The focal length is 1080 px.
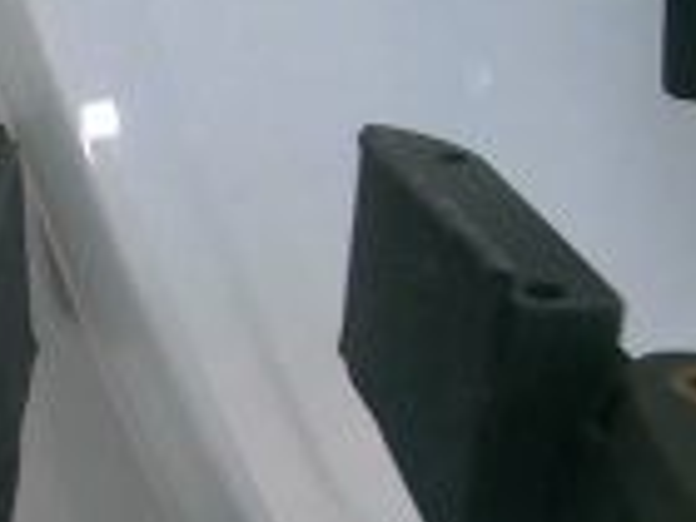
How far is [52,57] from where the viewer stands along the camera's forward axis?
0.128 metres

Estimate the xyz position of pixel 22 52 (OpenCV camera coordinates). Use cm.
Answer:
(-4.0, -2.6, 12.8)

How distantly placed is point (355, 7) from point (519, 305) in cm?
11.0

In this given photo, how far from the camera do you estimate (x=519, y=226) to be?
0.313ft

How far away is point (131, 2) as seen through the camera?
0.150 metres

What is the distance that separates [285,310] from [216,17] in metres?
0.046

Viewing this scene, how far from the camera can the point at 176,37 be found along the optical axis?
0.155 m

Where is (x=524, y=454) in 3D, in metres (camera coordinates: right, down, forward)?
(0.013, 0.015, 0.089)

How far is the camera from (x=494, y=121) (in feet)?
0.662

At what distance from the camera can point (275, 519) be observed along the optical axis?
0.131 meters

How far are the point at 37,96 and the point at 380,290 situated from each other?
50 millimetres

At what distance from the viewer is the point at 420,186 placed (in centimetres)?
10.2

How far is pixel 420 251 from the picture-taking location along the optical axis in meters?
0.100

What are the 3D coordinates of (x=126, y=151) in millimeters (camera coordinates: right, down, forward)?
(-28, -14, 135)

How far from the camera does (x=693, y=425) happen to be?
0.261 feet
